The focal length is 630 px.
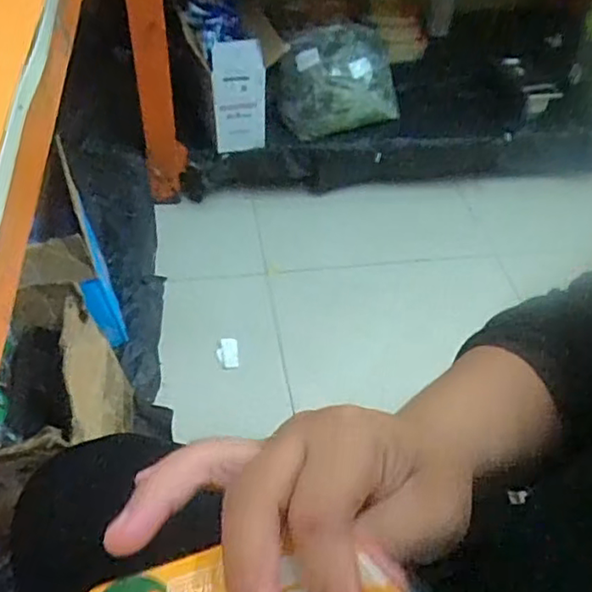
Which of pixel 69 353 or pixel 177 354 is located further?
pixel 177 354

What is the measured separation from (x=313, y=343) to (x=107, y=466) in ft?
2.850

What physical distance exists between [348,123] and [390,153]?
14.4 cm

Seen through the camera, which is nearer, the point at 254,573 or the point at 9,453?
the point at 254,573

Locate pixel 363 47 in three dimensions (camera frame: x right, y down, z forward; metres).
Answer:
(0.161, -0.595, 1.495)

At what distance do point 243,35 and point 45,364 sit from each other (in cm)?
83.2

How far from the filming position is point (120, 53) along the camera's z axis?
4.406 feet

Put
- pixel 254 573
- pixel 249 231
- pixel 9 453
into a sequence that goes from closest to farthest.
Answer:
pixel 254 573 → pixel 9 453 → pixel 249 231

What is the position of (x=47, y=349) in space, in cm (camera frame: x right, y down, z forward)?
(-38.3, 8.3, 96.3)

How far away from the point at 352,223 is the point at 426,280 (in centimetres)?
23.8

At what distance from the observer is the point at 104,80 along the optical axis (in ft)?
4.524

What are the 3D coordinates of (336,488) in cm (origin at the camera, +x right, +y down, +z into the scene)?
(1.3, 6.4, 20.8)

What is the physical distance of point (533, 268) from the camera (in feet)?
5.641

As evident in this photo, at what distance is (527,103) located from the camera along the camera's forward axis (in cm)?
146.6

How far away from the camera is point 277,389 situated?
165.0 centimetres

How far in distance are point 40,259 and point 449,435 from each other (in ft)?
2.659

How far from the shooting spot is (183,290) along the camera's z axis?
1456mm

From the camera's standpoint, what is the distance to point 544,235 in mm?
1687

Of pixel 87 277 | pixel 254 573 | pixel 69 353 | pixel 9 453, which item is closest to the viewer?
pixel 254 573

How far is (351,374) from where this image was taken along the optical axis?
1705 millimetres

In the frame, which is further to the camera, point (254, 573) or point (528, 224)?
point (528, 224)

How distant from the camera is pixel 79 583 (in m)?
0.829

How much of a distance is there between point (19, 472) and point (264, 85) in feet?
3.537
